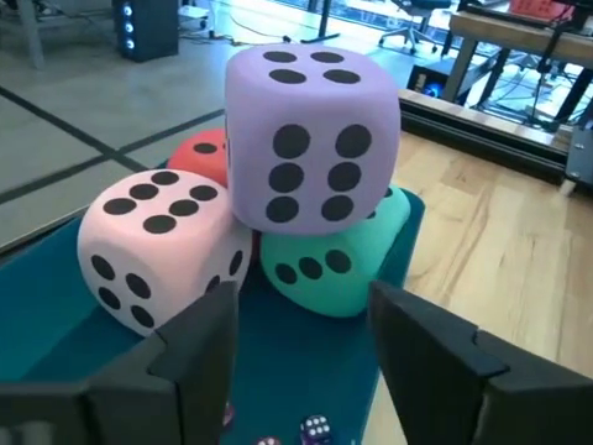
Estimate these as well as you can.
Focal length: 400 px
Prompt: depth check: the purple die at x=314, y=124 beyond the spot at pixel x=507, y=137? Answer yes or no.
Response: No.

Prompt: Depth estimate for the spot at pixel x=152, y=125, please.
Response: About 233 cm.

Prompt: Range to the spot at pixel x=5, y=144?
Response: About 195 cm.

Prompt: Tell me which of the spot at pixel x=261, y=299 and the spot at pixel x=562, y=37 is more distant from the lens.
Response: The spot at pixel x=562, y=37.

Prompt: What's the length of the vector from the purple die at x=314, y=124 to the spot at pixel x=493, y=375?
Response: About 13 cm.

Prompt: Camera distance of the spot at pixel x=407, y=51?
Response: About 412 cm.

Prompt: Now find how far the spot at pixel x=407, y=51 is from the spot at pixel x=562, y=37.
Response: About 294 cm.

